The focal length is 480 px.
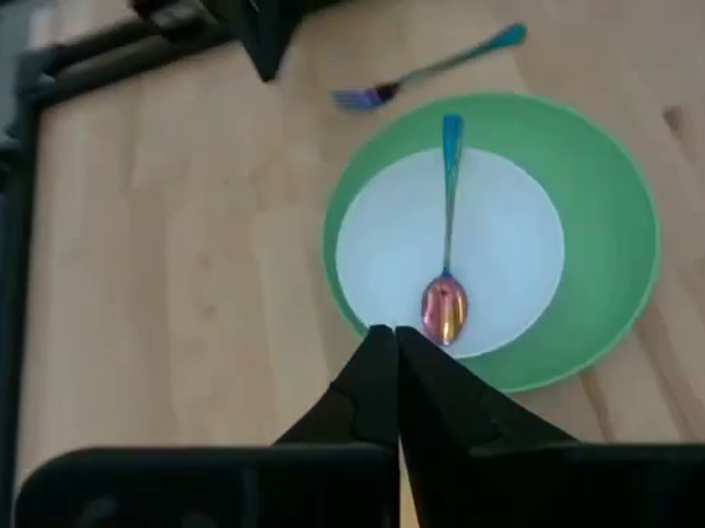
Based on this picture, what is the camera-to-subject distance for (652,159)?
1.284 feet

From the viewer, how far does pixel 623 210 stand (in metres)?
0.356

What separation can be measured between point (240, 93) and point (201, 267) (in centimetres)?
20.6

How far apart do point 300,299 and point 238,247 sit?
0.281 ft

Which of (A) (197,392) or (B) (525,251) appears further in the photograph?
(A) (197,392)

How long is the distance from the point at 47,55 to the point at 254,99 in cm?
30.3

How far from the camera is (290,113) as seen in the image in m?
0.498

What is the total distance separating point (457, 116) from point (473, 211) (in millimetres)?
78

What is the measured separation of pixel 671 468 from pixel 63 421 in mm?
501

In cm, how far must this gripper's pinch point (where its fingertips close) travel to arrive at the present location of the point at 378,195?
27.3

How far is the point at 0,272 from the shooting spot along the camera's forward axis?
1.612ft

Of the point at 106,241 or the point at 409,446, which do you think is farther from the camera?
the point at 106,241

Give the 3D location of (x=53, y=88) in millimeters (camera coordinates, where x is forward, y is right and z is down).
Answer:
(577, -364, -214)

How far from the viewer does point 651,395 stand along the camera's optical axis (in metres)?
0.330

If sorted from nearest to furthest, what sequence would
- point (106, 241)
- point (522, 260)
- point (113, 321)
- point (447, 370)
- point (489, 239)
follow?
point (447, 370) → point (522, 260) → point (489, 239) → point (113, 321) → point (106, 241)

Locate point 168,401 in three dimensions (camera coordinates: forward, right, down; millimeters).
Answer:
(411, -160, 119)

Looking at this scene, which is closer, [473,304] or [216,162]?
[473,304]

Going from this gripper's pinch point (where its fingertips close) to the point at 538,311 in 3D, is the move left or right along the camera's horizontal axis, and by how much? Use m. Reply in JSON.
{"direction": "right", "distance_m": 0.110}

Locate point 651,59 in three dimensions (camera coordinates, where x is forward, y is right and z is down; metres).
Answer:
(0.426, 0.269, -0.185)

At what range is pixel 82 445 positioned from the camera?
0.414 metres

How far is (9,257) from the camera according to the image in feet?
1.634

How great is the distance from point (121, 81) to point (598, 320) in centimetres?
57.8

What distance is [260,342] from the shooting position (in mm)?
412

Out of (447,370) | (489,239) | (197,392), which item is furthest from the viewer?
(197,392)

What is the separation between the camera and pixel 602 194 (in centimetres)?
36.9

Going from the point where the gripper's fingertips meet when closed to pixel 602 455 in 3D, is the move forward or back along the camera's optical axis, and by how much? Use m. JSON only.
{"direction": "back", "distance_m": 0.075}

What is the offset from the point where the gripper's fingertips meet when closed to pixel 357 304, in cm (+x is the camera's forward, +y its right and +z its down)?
(24.7, -0.6, 1.0)
